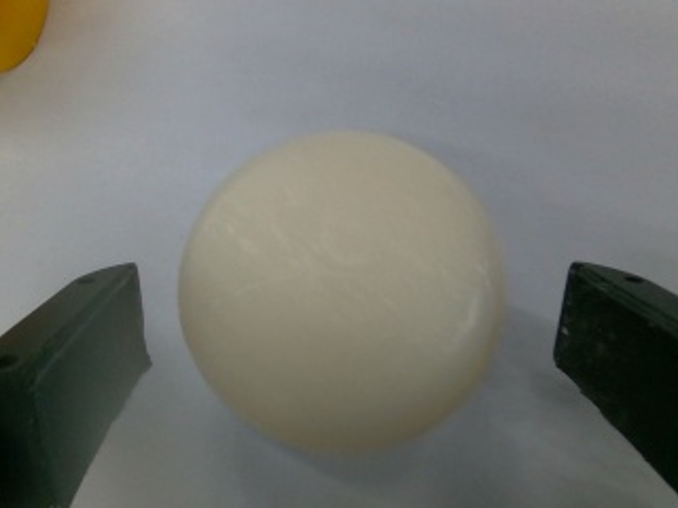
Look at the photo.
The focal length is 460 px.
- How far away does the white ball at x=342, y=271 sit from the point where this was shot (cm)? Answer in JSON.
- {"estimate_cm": 9}
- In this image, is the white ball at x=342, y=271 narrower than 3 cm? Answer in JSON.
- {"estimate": false}
